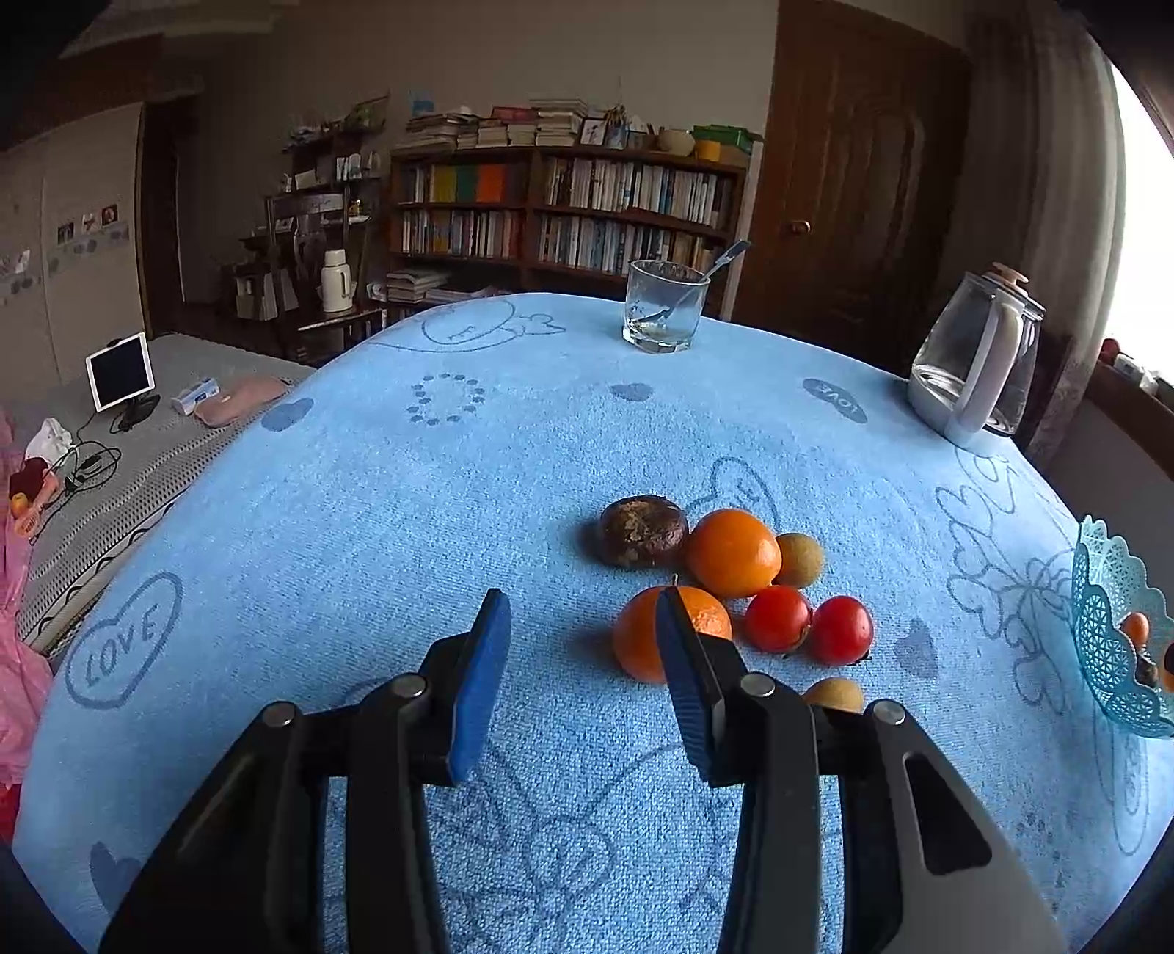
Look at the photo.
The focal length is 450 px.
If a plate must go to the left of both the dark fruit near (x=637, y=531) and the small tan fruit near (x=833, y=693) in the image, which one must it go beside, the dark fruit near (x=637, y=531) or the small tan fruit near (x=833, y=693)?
the dark fruit
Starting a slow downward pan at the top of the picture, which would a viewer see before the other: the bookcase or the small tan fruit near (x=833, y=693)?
the bookcase
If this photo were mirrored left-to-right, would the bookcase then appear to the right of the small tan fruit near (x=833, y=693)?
yes
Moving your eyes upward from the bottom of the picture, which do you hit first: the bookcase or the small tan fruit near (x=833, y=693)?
the small tan fruit
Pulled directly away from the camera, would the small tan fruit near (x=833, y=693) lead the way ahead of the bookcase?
no
